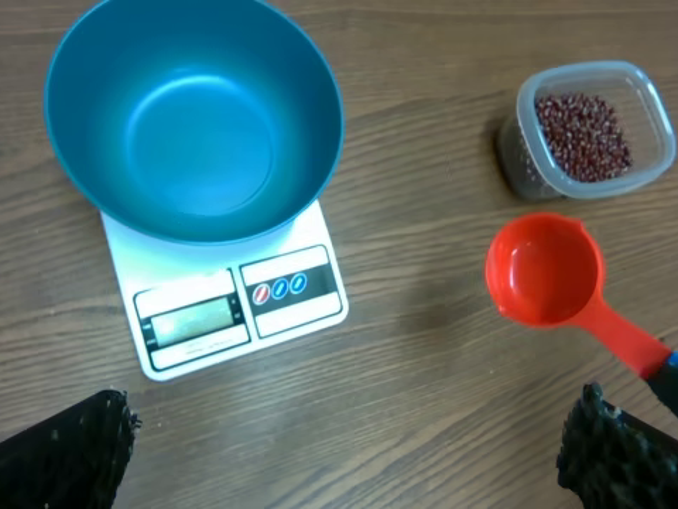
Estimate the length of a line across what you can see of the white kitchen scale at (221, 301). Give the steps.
Actual size ≈ 15.1 cm
Opposite edges: (124, 300), (331, 244)
Size in pixels = √((331 − 124)² + (300 − 244)²) = 214 px
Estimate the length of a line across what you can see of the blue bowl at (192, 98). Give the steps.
Actual size ≈ 16.6 cm
Opposite edges: (47, 121), (342, 121)
Size in pixels = 342 − 47 = 295 px
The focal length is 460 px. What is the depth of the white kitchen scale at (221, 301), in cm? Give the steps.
Depth = focal length × actual size ÷ size in pixels = 460 × 15.1 ÷ 214 = 32.5 cm
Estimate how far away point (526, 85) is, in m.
0.393
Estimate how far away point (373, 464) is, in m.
0.354
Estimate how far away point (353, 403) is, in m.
0.360
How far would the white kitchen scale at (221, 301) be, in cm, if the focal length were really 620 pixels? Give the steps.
Depth = focal length × actual size ÷ size in pixels = 620 × 15.1 ÷ 214 = 43.7 cm
